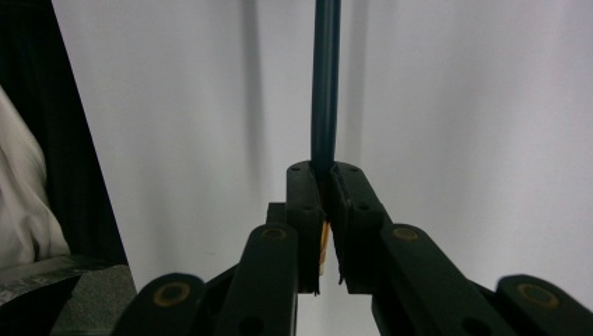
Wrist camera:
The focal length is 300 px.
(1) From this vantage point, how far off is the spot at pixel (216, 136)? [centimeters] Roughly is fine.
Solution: Its depth is about 16 cm.
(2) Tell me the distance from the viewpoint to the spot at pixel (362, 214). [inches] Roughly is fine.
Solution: I'd estimate 3 in.
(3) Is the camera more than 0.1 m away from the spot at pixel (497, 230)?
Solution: yes
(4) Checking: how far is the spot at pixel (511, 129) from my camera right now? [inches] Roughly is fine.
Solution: I'd estimate 6 in.
